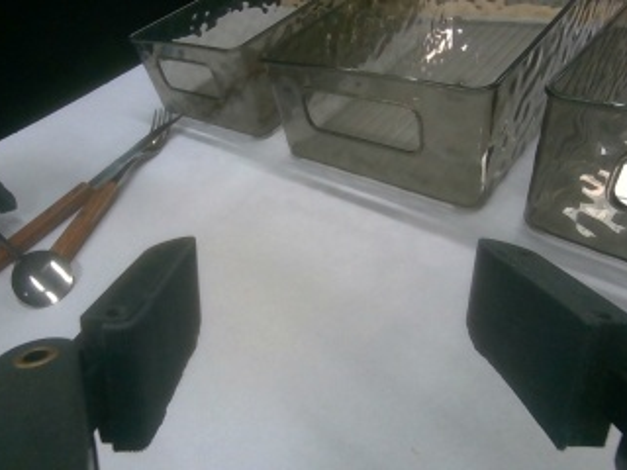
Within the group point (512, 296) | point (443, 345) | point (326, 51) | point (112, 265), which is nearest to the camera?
point (512, 296)

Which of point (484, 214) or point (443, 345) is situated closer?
point (443, 345)

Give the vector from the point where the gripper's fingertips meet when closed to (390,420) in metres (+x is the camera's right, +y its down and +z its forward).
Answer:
(0.028, 0.070, 0.064)

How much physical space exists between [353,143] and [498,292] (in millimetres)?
197

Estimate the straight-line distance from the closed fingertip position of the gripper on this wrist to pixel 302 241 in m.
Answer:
0.147

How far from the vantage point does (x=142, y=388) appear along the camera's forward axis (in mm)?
68

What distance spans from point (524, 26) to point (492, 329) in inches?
16.01

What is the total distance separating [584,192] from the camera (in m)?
0.193

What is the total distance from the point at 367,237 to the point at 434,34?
279 mm

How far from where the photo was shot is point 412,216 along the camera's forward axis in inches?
10.09

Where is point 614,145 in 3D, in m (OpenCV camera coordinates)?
(0.118, -0.035, 0.171)

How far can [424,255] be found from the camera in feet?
0.768

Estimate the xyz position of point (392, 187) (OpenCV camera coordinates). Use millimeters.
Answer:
(51, -31, 278)

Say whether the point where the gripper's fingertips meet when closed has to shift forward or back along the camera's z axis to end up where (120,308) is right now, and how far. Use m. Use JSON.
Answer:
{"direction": "back", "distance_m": 0.044}

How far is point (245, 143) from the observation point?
1.157 ft

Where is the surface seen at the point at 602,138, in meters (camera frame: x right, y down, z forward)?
(0.114, -0.038, 0.172)

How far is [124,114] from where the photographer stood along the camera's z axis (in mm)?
444

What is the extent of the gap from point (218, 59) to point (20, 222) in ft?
0.687

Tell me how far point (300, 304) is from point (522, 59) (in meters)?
0.164

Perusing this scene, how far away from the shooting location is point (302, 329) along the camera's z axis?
0.706ft

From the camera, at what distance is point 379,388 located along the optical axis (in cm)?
18.7

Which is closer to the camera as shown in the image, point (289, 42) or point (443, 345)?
point (443, 345)

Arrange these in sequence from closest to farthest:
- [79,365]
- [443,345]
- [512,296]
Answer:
[79,365] < [512,296] < [443,345]

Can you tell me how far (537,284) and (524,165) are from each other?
8.45 inches

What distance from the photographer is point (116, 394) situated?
6.7cm

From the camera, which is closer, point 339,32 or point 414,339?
point 414,339

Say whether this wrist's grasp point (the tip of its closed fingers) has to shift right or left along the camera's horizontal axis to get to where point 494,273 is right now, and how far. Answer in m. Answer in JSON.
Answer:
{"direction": "right", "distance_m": 0.034}
